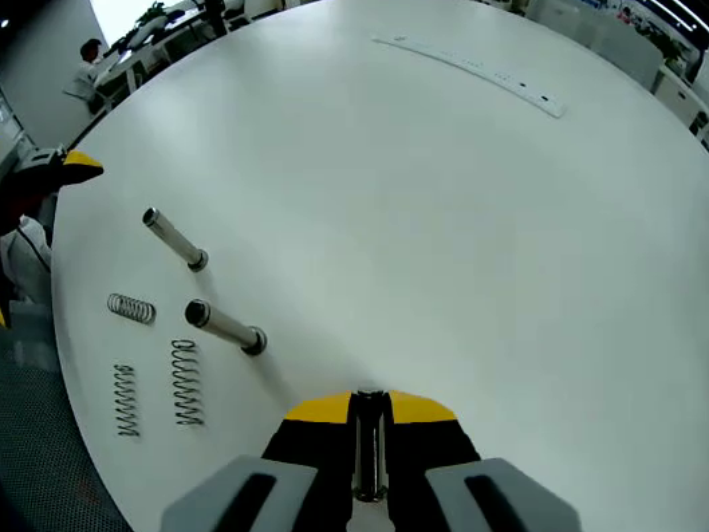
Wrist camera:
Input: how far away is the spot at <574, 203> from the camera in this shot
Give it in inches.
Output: Roughly 6.9 in.
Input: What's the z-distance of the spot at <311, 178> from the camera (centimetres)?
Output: That's 20.5 cm.
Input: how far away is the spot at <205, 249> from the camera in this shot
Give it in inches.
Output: About 7.4 in.
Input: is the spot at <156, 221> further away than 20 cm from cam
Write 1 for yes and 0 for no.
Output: 0
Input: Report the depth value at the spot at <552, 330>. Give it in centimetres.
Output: Depth: 13.8 cm.
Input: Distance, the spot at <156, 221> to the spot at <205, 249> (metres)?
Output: My estimate is 0.058 m.
